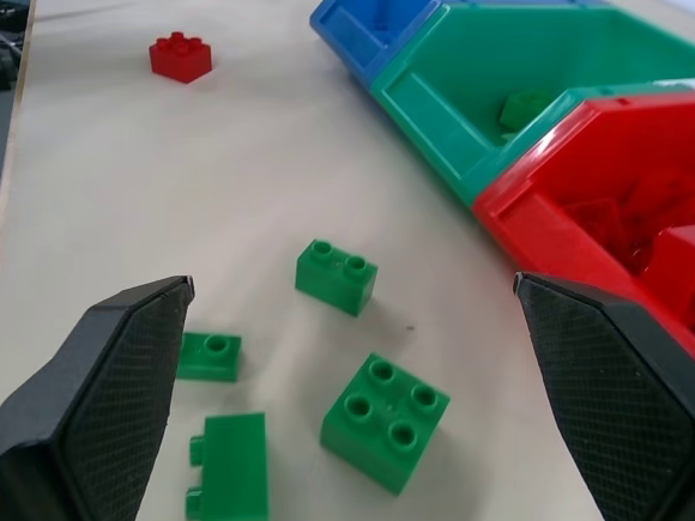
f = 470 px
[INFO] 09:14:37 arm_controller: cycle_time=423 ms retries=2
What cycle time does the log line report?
The log line reports a cycle time of 423 ms.

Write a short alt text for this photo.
Toy building bricks lie on a pale table beside colored plastic bins, seen between two black gripper fingers.

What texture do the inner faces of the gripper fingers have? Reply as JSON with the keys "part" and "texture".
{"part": "inner faces of the gripper fingers", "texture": "fine mesh-like grid"}

What's the depth of the green blocks seen at x=387, y=419 in this frame, in meters?
0.152 meters

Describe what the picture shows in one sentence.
A gripper with two black fingers is over a light tabletop scattered with green toy bricks and one red one, with blue, green and red bins at the upper right.

Estimate the true distance between the green blocks seen at x=387, y=419 and pixel x=246, y=474. (Unit: meters)
0.047 meters

Range to pixel x=526, y=211, in meters?
0.212 meters

distance from camera to pixel x=304, y=309, in meters?
0.204 meters

